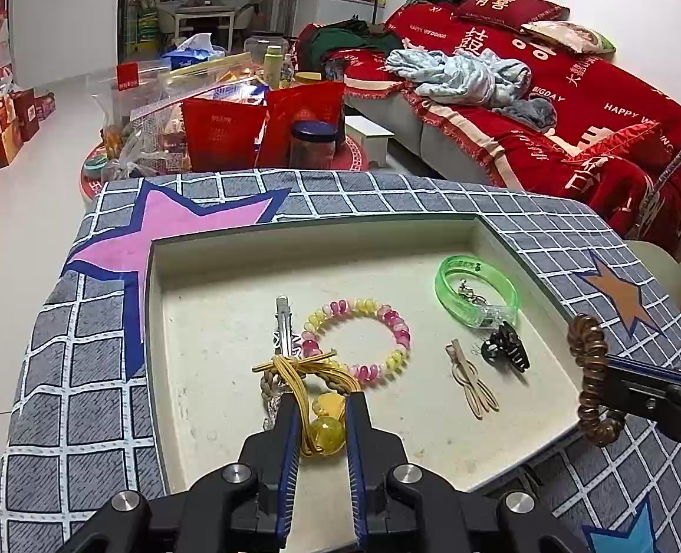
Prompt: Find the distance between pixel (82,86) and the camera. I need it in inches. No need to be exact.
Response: about 110 inches

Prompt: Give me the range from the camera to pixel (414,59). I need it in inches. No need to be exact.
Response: about 60 inches

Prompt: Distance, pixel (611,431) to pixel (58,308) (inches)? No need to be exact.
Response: about 14 inches

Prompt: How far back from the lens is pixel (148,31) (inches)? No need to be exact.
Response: about 153 inches

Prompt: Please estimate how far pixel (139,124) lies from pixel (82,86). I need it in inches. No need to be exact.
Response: about 145 inches

